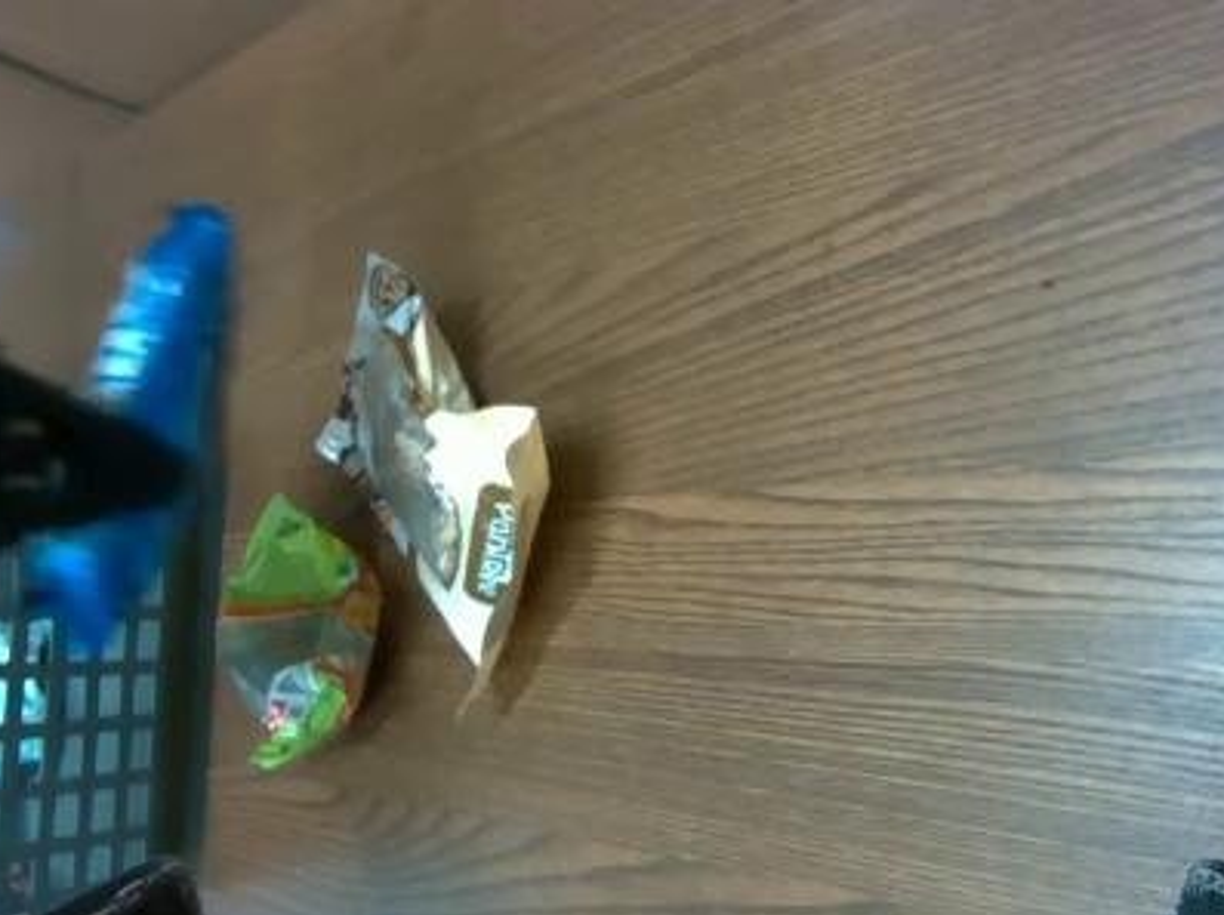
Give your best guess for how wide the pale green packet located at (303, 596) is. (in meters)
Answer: About 0.091 m.
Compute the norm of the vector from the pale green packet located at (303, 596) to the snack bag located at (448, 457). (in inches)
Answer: It comes to 6.2 in.
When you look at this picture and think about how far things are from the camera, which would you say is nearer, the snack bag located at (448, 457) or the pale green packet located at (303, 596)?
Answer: The snack bag, I think.
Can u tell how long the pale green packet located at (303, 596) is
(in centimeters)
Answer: Approximately 14.6 cm.
